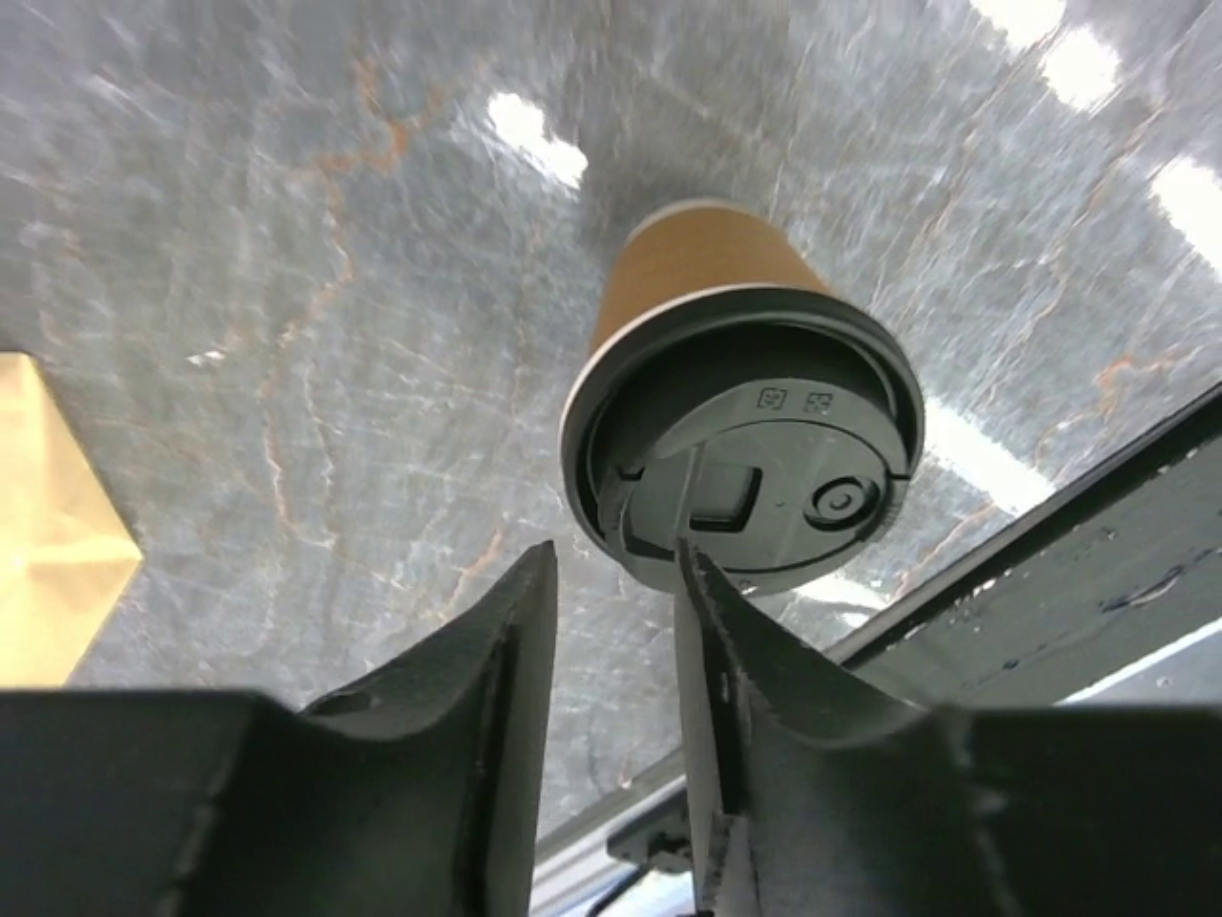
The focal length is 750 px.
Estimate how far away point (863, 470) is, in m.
0.171
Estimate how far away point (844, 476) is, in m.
0.172
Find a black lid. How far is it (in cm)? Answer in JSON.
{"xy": [745, 425], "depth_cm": 15.9}
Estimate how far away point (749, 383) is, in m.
0.152
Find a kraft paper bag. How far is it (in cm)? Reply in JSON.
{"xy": [69, 558], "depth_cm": 28.9}
